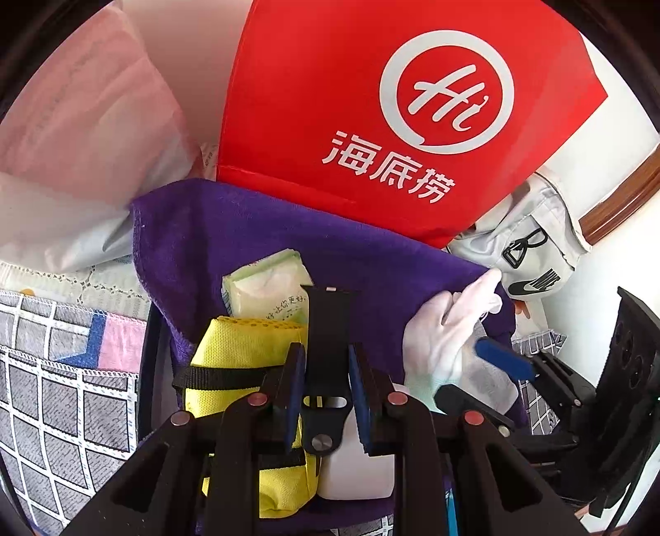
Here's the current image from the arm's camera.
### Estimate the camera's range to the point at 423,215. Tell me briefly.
The point at 423,215 appears at a camera distance of 191 mm.

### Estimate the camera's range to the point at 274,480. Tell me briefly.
The point at 274,480 appears at a camera distance of 99 mm.

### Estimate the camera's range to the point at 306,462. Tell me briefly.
The point at 306,462 appears at a camera distance of 109 mm.

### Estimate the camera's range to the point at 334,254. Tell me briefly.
The point at 334,254 appears at a camera distance of 195 mm.

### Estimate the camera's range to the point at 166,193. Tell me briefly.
The point at 166,193 appears at a camera distance of 122 mm.

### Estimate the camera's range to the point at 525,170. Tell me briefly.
The point at 525,170 appears at a camera distance of 139 mm.

